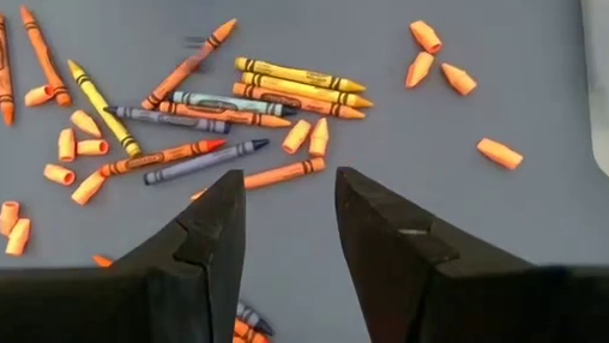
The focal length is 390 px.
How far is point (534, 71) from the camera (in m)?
0.26
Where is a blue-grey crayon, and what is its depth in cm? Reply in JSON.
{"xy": [161, 175], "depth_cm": 27.0}
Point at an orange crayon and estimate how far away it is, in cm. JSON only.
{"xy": [30, 24], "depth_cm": 30.3}
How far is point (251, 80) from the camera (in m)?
0.27
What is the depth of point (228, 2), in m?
0.29
